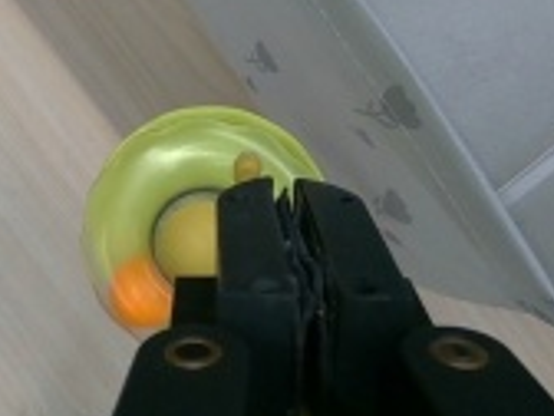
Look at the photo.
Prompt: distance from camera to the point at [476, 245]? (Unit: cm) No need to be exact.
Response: 29 centimeters

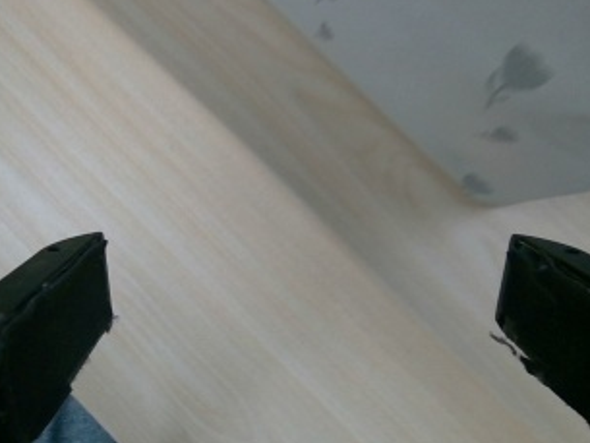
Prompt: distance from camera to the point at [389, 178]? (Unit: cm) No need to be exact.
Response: 28 centimeters

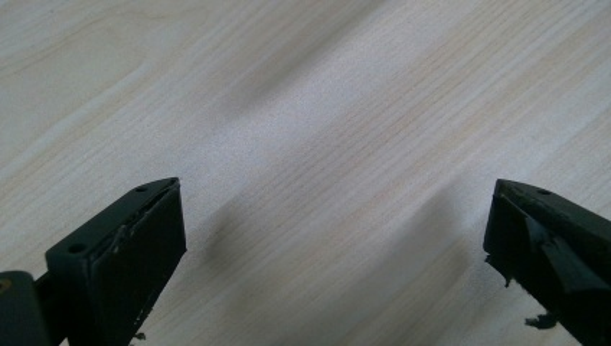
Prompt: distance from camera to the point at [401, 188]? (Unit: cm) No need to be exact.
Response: 11 centimeters

